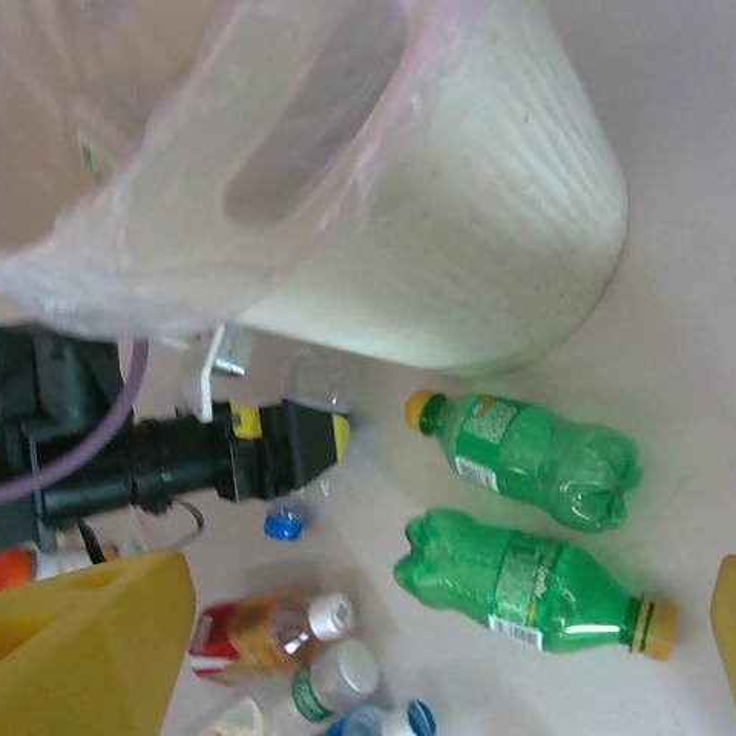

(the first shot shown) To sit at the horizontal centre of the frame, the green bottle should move left.
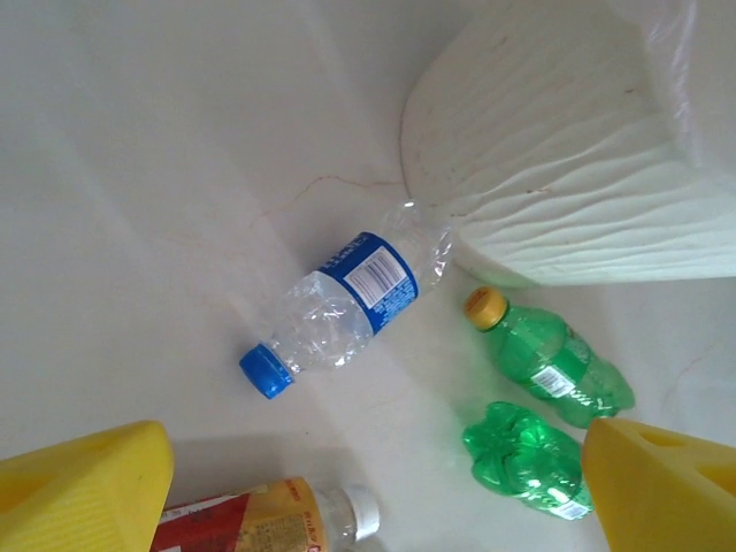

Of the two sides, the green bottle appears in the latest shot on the right.
